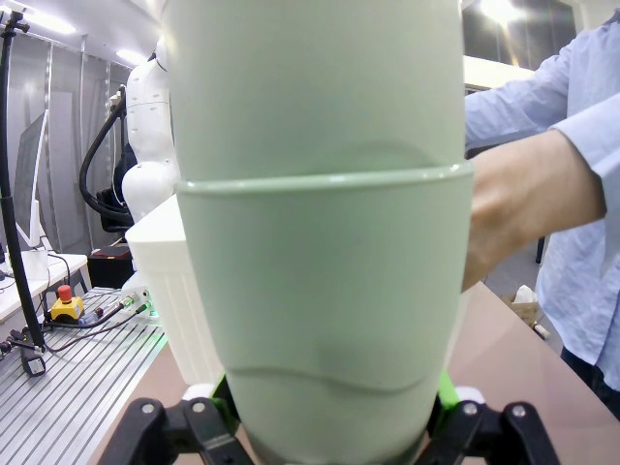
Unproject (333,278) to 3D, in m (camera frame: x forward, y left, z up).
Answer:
(0.063, -0.004, -0.007)

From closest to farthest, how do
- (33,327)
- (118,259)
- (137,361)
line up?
(33,327)
(137,361)
(118,259)

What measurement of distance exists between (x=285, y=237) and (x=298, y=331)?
0.02 meters

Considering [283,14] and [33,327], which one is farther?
[33,327]

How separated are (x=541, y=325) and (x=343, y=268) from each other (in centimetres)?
272.5

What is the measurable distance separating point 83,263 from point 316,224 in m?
1.20

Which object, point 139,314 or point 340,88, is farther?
point 139,314

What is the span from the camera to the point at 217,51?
55 millimetres

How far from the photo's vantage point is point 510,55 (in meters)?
4.75

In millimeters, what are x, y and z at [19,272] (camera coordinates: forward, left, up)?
(429, 482, -49)

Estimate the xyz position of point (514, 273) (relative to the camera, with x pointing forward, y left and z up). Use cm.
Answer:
(312.5, -210.1, -31.3)

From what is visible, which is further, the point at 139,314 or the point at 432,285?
the point at 139,314

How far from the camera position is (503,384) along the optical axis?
14.93 inches

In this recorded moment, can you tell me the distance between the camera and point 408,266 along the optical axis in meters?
0.07

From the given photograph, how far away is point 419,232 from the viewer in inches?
2.47

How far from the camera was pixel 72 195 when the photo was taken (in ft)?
10.57

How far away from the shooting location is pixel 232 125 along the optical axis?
2.31 inches

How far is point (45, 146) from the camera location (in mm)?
2659

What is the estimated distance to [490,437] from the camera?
0.08m

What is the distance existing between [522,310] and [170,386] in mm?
2326

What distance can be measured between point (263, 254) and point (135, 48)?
16.198ft

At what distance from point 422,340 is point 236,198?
51 millimetres

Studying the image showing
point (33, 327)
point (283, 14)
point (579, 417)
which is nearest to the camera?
point (283, 14)
